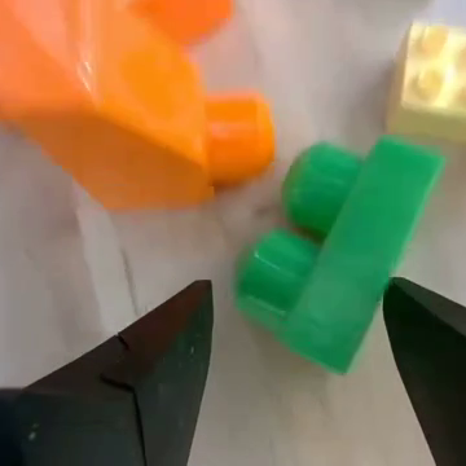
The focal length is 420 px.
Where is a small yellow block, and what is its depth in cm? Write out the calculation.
Location: (445, 92)
Endpoints: (440, 138), (453, 29)
Span in the image = √((453 - 440)² + (138 - 29)²) = 110 px
Actual span ≈ 3.5 cm
Distance from the camera = focal length · actual span / span in the image = 420 · 3.5 / 110 = 13.4 cm
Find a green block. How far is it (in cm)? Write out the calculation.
Location: (311, 286)
Endpoints: (282, 341), (373, 147)
Span in the image = √((373 - 282)² + (341 - 147)²) = 214 px
Actual span ≈ 5.7 cm
Distance from the camera = focal length · actual span / span in the image = 420 · 5.7 / 214 = 11.2 cm
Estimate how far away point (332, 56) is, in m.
0.159
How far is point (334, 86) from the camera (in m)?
0.156
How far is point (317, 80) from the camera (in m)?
0.156
